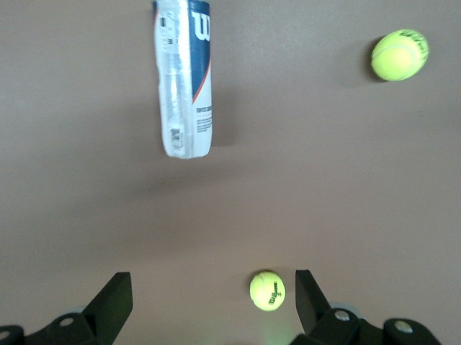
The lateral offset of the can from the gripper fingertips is two inches left.
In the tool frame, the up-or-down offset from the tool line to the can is six inches up.
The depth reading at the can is thirteen inches.
